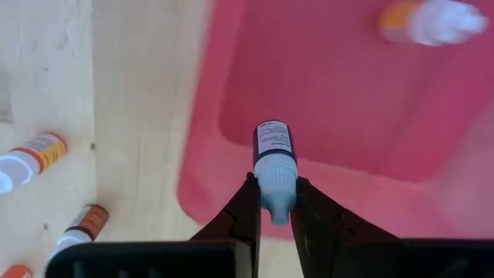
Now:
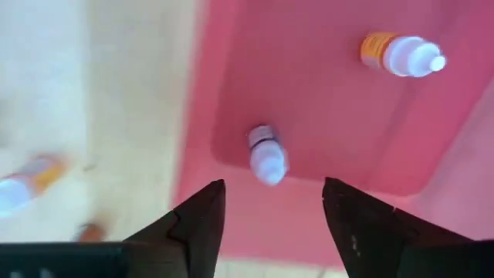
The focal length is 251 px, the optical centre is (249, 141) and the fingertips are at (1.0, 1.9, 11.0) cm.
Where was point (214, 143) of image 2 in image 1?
[221, 118]
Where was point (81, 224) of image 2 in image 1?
[85, 204]
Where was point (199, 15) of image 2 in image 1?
out of view
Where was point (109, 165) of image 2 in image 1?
[114, 143]
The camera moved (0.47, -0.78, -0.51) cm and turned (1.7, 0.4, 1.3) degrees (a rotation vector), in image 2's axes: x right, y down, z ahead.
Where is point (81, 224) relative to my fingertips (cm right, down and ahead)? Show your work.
Same point in image 1: (85, 204)
Lens distortion: small
With the camera's turn undone = (85, 204) rotated by (-1.7, -0.4, -1.3) degrees = (83, 216)
Parallax in y = 216 − 224 = -8 px, too small to triangulate
Depth ≈ 18.9 cm
Right of the camera ≈ -12.8 cm
Down from the camera ≈ 6.3 cm
From the fingertips = (right, down, depth) − fingertips = (-12.8, 6.3, 18.9) − (1.0, 1.9, 11.0) = (-13.8, 4.4, 7.9) cm
Would closing now pinch that exact spot? no
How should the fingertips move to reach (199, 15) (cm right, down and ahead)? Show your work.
Same point in image 1: out of view, so can't triangulate
Depth ≈ 13.3 cm
Right of the camera = (x − centre x) × depth ÷ focal length = (199 − 249) × 13.3 ÷ 251 = -2.6 cm
Down from the camera = (y − centre y) × depth ÷ focal length = (15 − 141) × 13.3 ÷ 251 = -6.7 cm
From the fingertips = (right, down, depth) − fingertips = (-2.6, -6.7, 13.3) − (1.0, 1.9, 11.0) = (-3.6, -8.6, 2.3) cm
Would closing now pinch that exact spot? no
